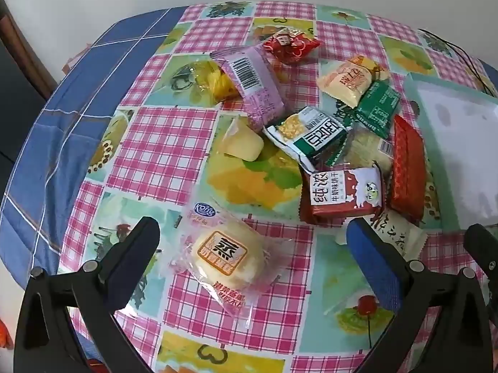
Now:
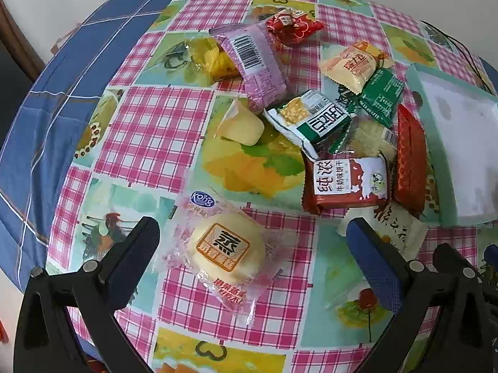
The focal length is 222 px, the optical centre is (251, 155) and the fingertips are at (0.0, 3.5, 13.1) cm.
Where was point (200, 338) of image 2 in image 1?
[202, 341]
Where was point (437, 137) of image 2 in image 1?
[436, 145]
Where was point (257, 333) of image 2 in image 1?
[257, 338]
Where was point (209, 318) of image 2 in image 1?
[211, 322]
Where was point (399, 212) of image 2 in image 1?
[396, 220]
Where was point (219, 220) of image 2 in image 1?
[219, 228]
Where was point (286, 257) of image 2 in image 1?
[285, 265]
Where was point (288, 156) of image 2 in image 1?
[287, 170]
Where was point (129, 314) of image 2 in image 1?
[136, 318]
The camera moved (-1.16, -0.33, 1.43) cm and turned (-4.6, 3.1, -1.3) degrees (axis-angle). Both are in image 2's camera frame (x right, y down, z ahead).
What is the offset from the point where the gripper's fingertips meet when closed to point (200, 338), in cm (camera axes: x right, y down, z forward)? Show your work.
In image 1: (202, 341)
Lens distortion: too large to triangulate
Depth ≈ 14.0 cm
Right of the camera ≈ -4.5 cm
Down from the camera ≈ 15.9 cm
From the fingertips = (right, down, depth) - fingertips = (-4.5, 15.9, 14.0) - (0.0, 3.5, 13.1) = (-4.5, 12.4, 0.9) cm
Between the fingers? no
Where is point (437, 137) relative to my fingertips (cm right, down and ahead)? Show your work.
In image 1: (436, 145)
Lens distortion: too large to triangulate
Depth ≈ 19.5 cm
Right of the camera ≈ 22.2 cm
Down from the camera ≈ -2.1 cm
From the fingertips = (right, down, depth) - fingertips = (22.2, -2.1, 19.5) - (0.0, 3.5, 13.1) = (22.2, -5.6, 6.4) cm
Between the fingers? no
